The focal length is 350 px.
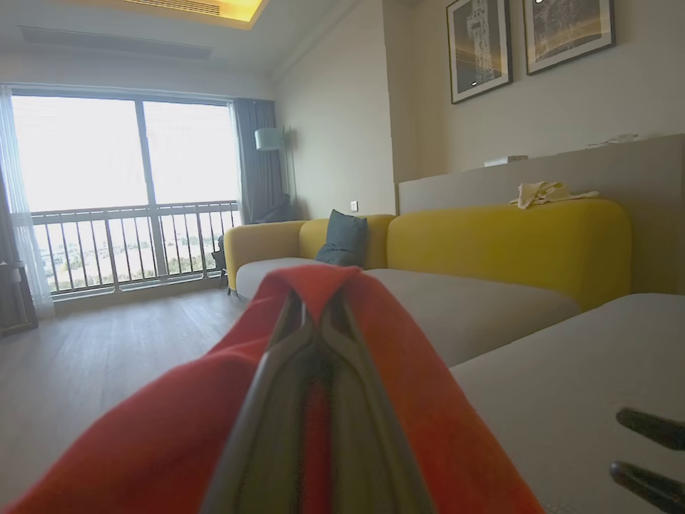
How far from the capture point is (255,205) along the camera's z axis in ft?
12.535

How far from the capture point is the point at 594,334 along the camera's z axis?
31.07 inches

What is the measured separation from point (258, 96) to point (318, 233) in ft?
6.600

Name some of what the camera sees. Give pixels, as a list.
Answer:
- bright window (121,150)

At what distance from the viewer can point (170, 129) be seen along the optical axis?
135.96 inches

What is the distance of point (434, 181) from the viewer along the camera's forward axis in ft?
6.966

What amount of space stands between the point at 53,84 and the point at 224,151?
1.572 metres

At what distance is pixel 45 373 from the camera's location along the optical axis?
1730mm

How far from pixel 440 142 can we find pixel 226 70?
2460 millimetres

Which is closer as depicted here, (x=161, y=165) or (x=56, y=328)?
(x=56, y=328)

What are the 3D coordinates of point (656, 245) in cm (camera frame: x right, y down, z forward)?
(113.5, -4.0, 128.4)

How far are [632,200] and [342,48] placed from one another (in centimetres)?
234.2

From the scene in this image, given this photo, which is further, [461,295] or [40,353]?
[40,353]

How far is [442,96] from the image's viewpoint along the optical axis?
2383 mm

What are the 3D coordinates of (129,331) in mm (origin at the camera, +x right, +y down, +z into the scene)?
(-1451, 509, 2330)

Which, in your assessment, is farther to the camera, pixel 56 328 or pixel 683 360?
pixel 56 328

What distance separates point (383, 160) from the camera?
8.340 ft

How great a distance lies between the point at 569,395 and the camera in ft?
1.837
